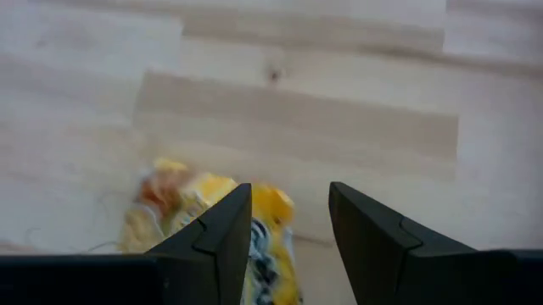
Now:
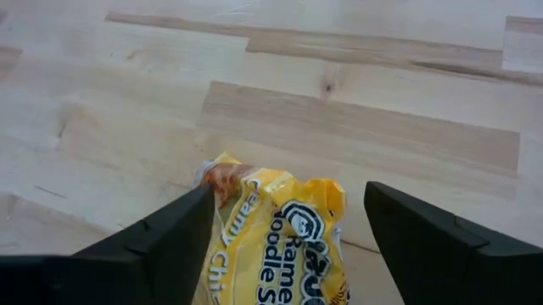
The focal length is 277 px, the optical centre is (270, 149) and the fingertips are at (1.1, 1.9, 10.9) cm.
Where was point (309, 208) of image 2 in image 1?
[256, 220]
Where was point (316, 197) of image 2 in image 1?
[261, 208]
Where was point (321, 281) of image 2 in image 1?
[273, 292]
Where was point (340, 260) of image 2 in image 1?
[291, 269]
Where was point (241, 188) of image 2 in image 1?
[181, 199]
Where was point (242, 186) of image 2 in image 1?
[181, 198]
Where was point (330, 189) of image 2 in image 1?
[274, 199]
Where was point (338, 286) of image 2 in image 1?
[291, 297]
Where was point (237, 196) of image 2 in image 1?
[177, 207]
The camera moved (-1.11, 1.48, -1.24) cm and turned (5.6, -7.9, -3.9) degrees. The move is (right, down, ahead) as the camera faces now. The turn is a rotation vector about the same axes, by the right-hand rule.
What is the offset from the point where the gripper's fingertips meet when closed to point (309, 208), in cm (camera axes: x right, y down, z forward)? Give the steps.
Match in image 1: (256, 220)
Lens distortion: small
Corrected for the turn = (256, 220) rotated by (-5.6, 7.9, 3.9) degrees = (289, 250)
Parallax in y = 250 − 208 = 42 px
Pixels from centre = 250 − 149 = 101 px
Depth = (focal length × move down − pixels from centre × move ahead) ÷ parallax = (277 × 1.48 − 101 × (-1.24)) ÷ 42 = (409.96 − (-125.24)) ÷ 42 = 535.2 ÷ 42 = 12.7 cm
Right of the camera = (x − centre x) × depth ÷ focal length = (309 − 270) × 12.7 ÷ 277 = 1.8 cm
Down from the camera = (y − centre y) × depth ÷ focal length = (208 − 149) × 12.7 ÷ 277 = 2.7 cm
Offset = (right, down, depth) − fingertips = (1.8, 2.7, 12.7) − (1.1, 1.9, 10.9) = (0.7, 0.8, 1.8) cm
Between the fingers? maybe
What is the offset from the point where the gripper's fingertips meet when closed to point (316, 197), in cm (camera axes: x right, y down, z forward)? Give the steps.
Match in image 1: (261, 208)
Lens distortion: small
Corrected for the turn = (261, 208) rotated by (-5.6, 7.9, 3.9) degrees = (294, 238)
Parallax in y = 238 − 197 = 41 px
Pixels from centre = 238 − 149 = 89 px
Depth = (focal length × move down − pixels from centre × move ahead) ÷ parallax = (277 × 1.48 − 89 × (-1.24)) ÷ 41 = (409.96 − (-110.36)) ÷ 41 = 520.32 ÷ 41 = 12.7 cm
Right of the camera = (x − centre x) × depth ÷ focal length = (316 − 270) × 12.7 ÷ 277 = 2.1 cm
Down from the camera = (y − centre y) × depth ÷ focal length = (197 − 149) × 12.7 ÷ 277 = 2.2 cm
Offset = (right, down, depth) − fingertips = (2.1, 2.2, 12.7) − (1.1, 1.9, 10.9) = (1.0, 0.3, 1.8) cm
Between the fingers? no
